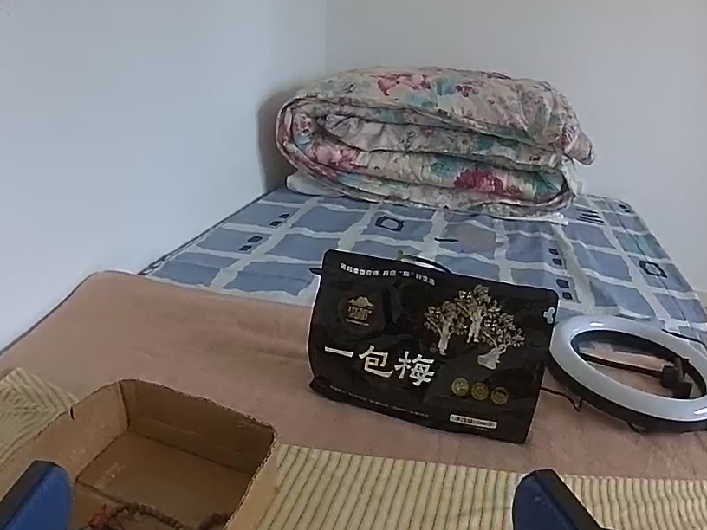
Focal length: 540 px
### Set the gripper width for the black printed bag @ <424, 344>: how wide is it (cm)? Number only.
15.0

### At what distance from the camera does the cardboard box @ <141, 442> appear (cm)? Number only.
47.1

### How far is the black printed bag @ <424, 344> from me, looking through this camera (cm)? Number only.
50.0

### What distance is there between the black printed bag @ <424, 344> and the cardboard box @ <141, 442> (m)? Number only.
0.283

